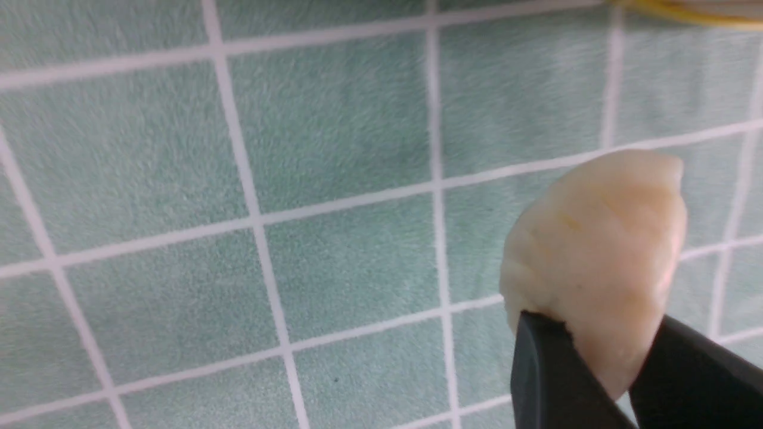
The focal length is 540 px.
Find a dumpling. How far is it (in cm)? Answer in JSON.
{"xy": [594, 240], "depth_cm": 10.4}
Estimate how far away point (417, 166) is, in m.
0.14
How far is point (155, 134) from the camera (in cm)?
12.4
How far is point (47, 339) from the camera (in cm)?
13.8
